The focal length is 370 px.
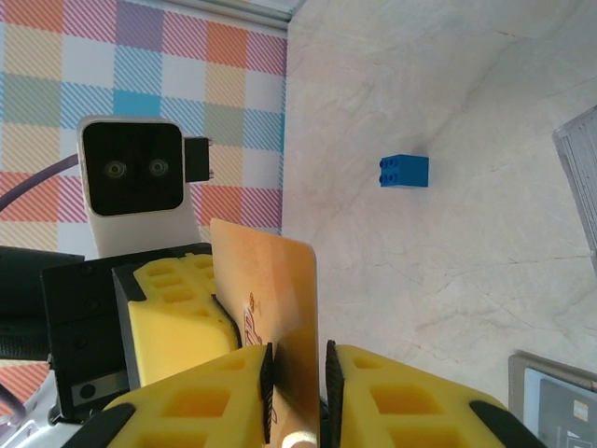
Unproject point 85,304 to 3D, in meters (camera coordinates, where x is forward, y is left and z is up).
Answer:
(0.157, 0.090, -0.034)

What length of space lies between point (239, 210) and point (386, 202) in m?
0.429

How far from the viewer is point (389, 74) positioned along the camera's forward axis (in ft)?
1.488

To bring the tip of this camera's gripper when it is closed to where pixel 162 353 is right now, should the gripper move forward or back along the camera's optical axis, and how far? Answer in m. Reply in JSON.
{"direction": "forward", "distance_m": 0.022}

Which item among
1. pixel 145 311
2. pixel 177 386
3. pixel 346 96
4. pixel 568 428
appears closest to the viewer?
pixel 177 386

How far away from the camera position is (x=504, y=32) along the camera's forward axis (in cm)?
30.8

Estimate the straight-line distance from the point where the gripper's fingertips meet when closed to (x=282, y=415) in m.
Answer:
0.015

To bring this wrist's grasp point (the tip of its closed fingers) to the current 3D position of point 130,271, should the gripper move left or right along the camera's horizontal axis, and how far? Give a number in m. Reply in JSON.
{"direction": "left", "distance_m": 0.066}

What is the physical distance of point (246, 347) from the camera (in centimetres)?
8.5

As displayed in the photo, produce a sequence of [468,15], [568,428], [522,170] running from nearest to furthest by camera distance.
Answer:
[568,428], [522,170], [468,15]

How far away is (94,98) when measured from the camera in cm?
69.8

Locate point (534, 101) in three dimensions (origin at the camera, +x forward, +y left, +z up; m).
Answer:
(0.283, -0.187, 0.097)

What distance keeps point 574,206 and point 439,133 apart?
151 mm

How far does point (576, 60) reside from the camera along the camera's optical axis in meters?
0.256

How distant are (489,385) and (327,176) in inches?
14.80

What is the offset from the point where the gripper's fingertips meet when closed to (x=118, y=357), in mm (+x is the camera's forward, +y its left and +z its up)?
(73, 82, -25)

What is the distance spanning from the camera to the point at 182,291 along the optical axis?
12.8 cm

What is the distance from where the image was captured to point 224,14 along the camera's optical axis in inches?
30.60

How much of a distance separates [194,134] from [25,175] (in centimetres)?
31.4

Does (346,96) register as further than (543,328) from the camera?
Yes

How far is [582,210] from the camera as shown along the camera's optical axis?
247 millimetres

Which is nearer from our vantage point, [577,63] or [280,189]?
[577,63]

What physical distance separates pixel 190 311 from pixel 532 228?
0.275 metres

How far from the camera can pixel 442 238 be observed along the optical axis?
1.205ft

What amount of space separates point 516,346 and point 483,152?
0.166 metres

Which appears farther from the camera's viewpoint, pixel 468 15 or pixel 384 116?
pixel 384 116

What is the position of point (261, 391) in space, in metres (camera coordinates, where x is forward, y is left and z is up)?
(0.073, 0.006, -0.033)
